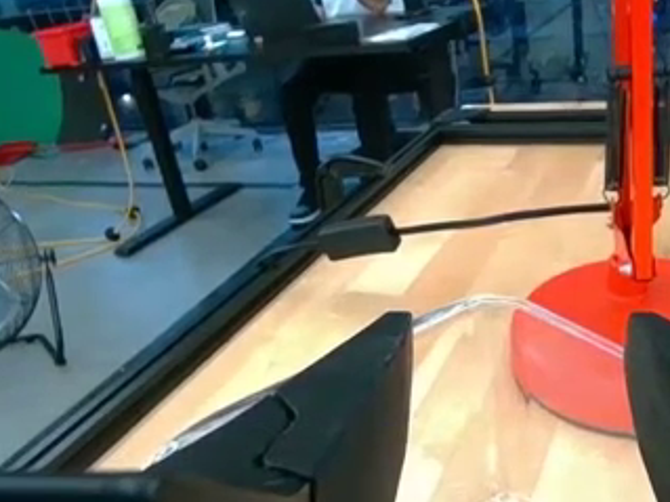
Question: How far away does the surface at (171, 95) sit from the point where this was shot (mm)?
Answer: The surface at (171, 95) sits about 3770 millimetres away.

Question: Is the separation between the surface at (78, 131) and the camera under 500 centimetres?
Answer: yep

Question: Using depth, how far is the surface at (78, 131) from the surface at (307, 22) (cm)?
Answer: About 209.5 centimetres, straight-line.

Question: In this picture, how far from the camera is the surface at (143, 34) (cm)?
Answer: It's roughly 258.8 centimetres from the lens.

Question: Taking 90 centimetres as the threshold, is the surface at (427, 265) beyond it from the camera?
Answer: nope

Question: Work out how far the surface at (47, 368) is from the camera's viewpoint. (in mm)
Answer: Looks like 2318 millimetres.

